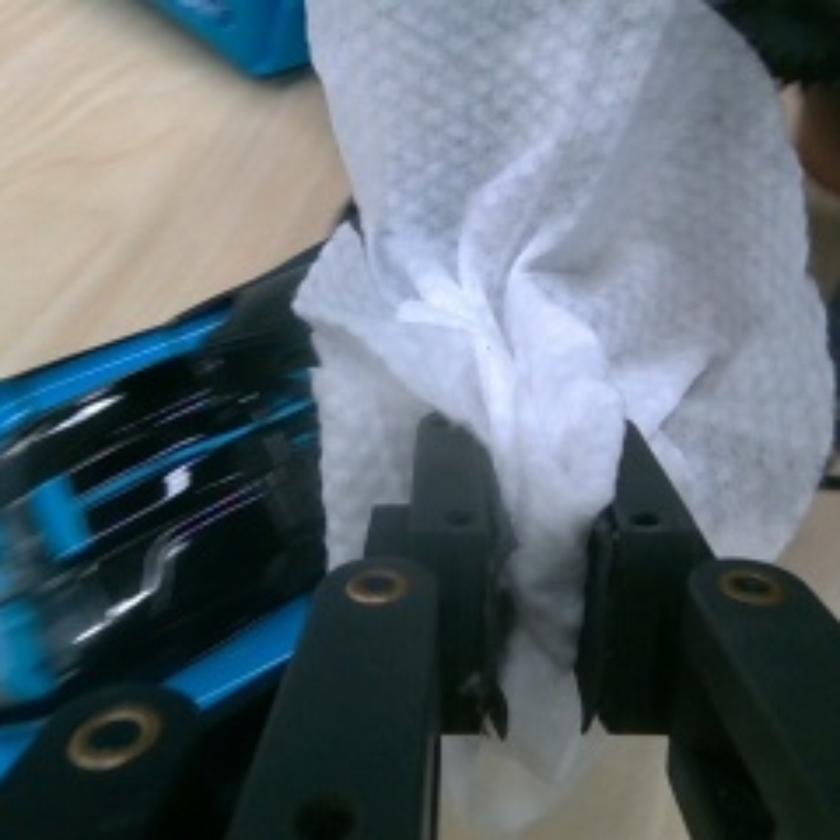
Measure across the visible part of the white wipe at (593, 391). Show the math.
True span ≈ 6.8 cm
Edge pixels: (318, 428), (832, 360)
Apparent span = √((832 − 318)² + (428 − 360)²) = 518 px
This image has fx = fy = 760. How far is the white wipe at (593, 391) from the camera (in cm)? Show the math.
Depth = focal length × true span ÷ apparent span = 760 × 6.8 ÷ 518 = 10.0 cm
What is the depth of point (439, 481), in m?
0.082
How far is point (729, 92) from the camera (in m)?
0.099
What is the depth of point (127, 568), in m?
0.101
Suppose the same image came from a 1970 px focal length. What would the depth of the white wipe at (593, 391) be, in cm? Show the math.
Depth = focal length × true span ÷ apparent span = 1970 × 6.8 ÷ 518 = 25.9 cm
